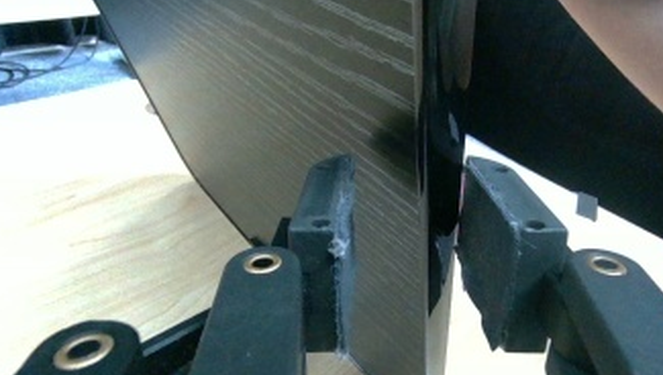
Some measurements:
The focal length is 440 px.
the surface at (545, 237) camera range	2.8 in.
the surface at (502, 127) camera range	51.7 in.
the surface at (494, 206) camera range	3.2 in.
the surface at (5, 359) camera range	10.7 in.
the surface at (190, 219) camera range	14.9 in.
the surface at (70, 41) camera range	77.3 in.
